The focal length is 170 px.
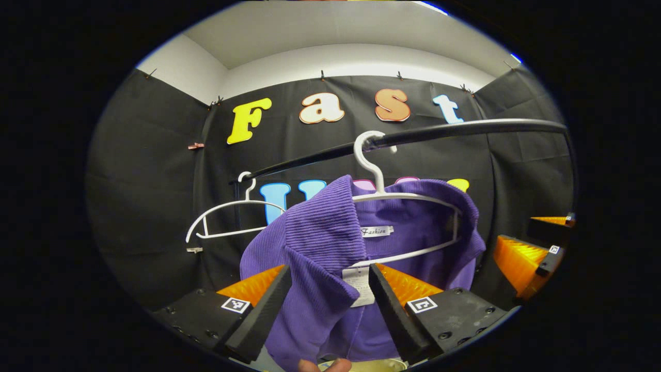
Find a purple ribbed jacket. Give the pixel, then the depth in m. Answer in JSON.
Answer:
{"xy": [320, 232], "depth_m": 0.168}

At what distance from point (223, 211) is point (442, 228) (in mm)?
986

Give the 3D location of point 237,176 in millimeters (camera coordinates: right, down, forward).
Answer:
(-508, -74, 802)

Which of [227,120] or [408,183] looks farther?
[227,120]

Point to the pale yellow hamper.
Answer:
(374, 366)

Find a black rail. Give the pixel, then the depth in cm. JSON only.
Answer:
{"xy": [454, 129], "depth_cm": 14.0}

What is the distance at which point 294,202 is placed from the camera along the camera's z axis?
2.521 ft

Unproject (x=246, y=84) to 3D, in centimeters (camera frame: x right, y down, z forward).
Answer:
(-68.3, -95.9, 95.9)

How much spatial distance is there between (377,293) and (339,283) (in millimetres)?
57

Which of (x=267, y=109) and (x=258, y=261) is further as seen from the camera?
(x=267, y=109)

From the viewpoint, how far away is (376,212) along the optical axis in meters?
0.204

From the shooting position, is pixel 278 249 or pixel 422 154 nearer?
pixel 278 249

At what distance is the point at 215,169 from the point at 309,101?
716 millimetres

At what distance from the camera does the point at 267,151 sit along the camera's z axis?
2.623 feet

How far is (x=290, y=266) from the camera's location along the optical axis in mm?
172

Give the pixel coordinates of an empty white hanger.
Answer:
(227, 217)

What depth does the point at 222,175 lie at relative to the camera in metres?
0.809

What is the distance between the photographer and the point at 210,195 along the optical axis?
2.629ft

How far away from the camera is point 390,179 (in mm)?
716

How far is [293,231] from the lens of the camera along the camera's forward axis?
17.6 centimetres

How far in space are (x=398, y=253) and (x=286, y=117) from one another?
35.07 inches
